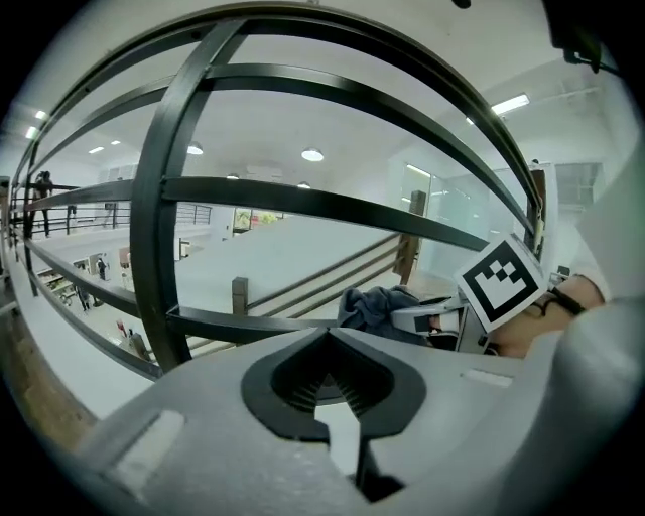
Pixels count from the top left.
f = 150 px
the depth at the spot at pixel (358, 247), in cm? 175.7 cm.
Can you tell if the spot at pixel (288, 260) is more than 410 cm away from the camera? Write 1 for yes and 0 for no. 0
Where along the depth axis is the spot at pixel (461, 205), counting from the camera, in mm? 2578 mm.
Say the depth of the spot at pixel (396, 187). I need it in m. 2.749 m.
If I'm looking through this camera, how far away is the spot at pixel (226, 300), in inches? 61.0 in.
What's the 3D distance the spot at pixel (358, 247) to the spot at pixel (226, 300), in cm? 165.2 cm.
